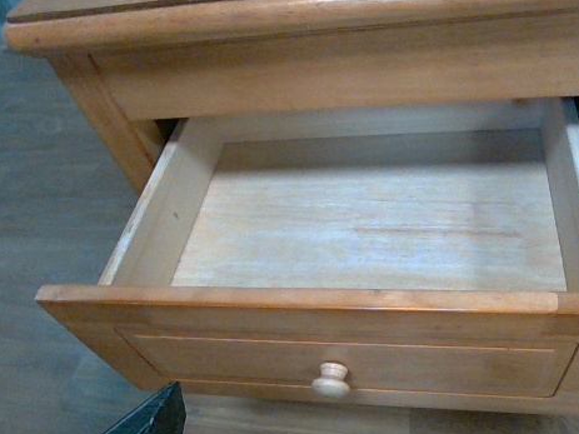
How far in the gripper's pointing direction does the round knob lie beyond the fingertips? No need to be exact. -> 18 cm
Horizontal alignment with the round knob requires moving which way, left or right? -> left
